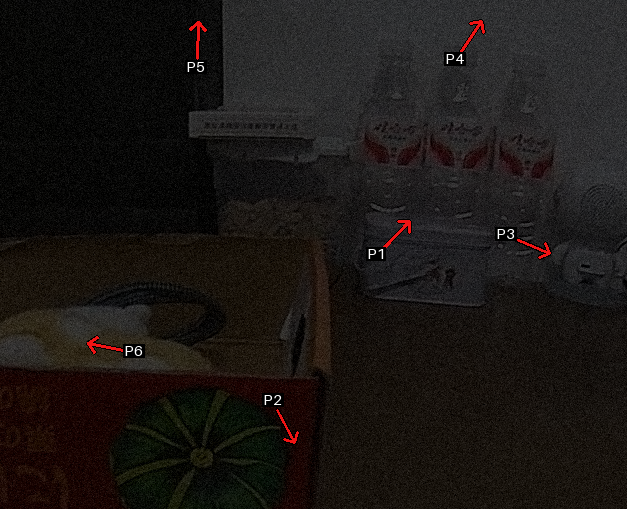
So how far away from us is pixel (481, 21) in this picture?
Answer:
Approximately 26.0 inches
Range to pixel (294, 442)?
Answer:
Approximately 8.4 inches
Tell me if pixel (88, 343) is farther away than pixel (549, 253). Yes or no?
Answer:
No
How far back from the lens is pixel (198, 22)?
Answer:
Approximately 22.2 inches
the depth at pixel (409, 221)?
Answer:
Approximately 23.3 inches
